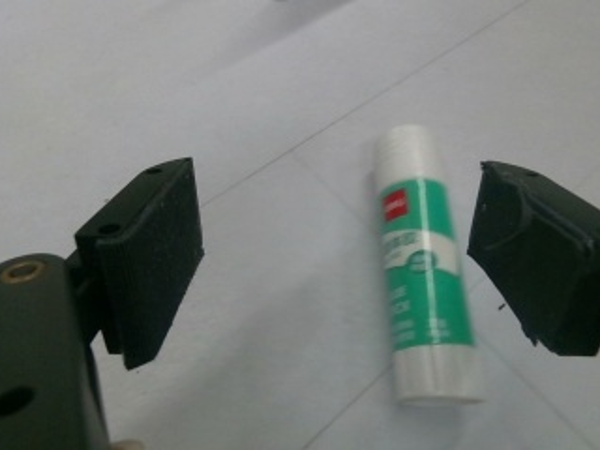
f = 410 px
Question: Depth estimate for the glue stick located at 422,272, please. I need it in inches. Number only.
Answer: 4.9

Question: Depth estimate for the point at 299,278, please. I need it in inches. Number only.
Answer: 6.0

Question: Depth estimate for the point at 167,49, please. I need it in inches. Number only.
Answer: 8.5

